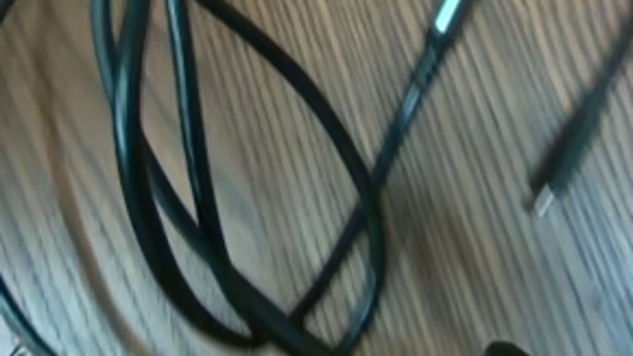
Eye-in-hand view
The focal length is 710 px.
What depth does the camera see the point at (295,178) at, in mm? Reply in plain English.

211 mm.

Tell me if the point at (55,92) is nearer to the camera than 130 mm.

no

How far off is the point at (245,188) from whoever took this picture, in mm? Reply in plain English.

Estimated at 214 mm.

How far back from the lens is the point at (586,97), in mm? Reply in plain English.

Estimated at 200 mm.

